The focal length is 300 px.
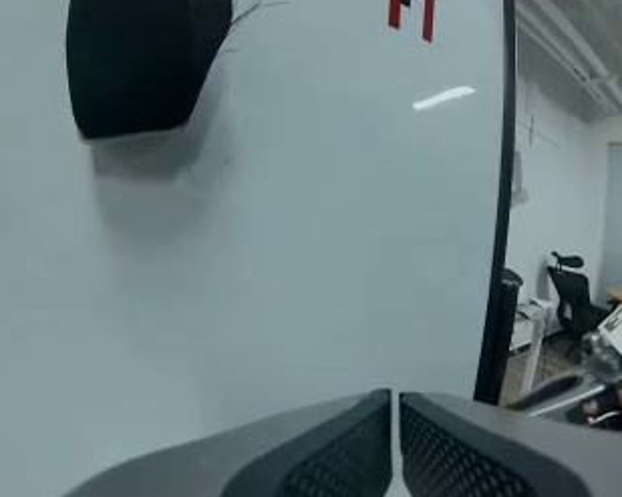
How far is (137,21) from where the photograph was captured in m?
0.12

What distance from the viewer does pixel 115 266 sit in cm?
16.6

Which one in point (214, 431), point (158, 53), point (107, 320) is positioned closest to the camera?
point (158, 53)

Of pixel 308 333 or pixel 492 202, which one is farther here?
pixel 492 202

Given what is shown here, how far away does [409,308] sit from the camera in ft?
0.81

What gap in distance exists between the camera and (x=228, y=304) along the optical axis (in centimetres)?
19.2

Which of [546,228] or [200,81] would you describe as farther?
[546,228]

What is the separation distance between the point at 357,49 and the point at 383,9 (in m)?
0.05

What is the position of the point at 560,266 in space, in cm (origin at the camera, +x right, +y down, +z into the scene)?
(239.8, 19.1, 231.4)

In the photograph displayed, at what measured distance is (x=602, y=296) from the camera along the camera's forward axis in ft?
8.15

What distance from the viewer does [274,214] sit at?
19.6 centimetres

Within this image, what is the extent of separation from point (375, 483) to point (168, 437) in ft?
0.52

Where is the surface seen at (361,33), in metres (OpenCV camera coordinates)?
(0.031, -0.161, 0.196)

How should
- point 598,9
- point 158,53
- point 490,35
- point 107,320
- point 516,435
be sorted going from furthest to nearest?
point 598,9
point 490,35
point 107,320
point 158,53
point 516,435

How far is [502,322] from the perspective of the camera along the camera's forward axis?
285 millimetres

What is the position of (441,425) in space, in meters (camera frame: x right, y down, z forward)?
(0.035, 0.052, 0.075)

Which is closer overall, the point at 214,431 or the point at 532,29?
the point at 214,431

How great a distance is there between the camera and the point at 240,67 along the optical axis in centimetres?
17.4

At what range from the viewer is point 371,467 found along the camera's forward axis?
87mm

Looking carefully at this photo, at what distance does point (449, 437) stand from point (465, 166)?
0.25m

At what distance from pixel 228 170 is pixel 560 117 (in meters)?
3.64

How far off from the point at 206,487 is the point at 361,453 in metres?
0.05

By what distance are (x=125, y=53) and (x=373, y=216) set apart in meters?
0.18
